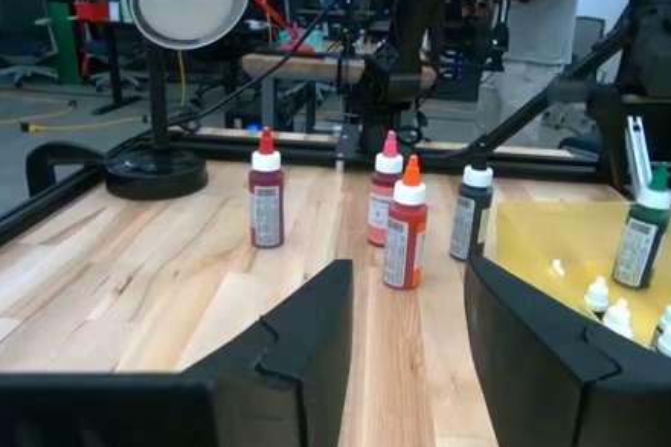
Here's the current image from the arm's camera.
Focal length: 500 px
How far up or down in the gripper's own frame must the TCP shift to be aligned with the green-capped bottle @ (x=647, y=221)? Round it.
You'd move 5 in down.
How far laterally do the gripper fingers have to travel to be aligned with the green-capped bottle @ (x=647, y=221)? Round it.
Maybe 9 in right.
